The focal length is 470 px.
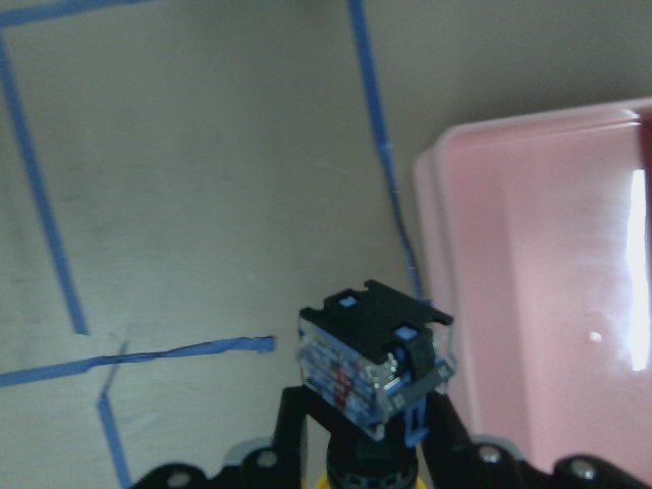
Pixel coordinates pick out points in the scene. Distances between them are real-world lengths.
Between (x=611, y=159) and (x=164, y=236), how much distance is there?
31.4cm

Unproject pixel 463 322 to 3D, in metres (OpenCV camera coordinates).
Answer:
(0.096, 0.054, 0.336)

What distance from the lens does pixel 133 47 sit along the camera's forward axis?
12.15 inches

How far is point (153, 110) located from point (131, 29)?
0.053 meters

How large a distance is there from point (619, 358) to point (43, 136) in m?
0.436

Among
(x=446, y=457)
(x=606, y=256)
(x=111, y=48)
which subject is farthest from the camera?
(x=606, y=256)

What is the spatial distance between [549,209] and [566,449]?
0.184 m

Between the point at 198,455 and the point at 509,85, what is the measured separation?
347 millimetres

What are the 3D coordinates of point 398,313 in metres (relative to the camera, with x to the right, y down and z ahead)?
(0.020, 0.019, 0.133)

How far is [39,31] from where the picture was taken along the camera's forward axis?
0.306 metres

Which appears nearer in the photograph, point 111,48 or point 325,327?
point 325,327

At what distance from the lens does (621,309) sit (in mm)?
341

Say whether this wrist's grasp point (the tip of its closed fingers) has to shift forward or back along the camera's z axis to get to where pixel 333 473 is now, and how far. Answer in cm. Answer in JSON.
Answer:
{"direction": "back", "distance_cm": 2.8}

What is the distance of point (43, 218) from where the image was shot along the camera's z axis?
0.325m

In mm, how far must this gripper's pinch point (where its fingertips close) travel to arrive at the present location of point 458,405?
211

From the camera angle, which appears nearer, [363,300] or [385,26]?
[363,300]

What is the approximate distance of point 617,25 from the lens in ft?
1.025

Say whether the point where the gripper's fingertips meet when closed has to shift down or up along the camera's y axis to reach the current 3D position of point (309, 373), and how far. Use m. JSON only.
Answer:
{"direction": "up", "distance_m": 0.021}

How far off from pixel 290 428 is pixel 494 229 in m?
0.243

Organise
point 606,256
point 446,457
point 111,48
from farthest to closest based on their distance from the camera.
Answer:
point 606,256 > point 111,48 > point 446,457

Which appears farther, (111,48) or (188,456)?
(188,456)

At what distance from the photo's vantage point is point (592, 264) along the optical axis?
335mm

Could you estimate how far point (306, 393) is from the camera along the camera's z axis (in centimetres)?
14.2

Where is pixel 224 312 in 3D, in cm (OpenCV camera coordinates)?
(-7.3, 4.7, 33.8)

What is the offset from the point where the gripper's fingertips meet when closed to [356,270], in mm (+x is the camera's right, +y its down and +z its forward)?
(8, -41, 173)

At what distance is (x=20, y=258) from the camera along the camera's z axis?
0.329 meters

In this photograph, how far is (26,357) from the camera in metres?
0.340
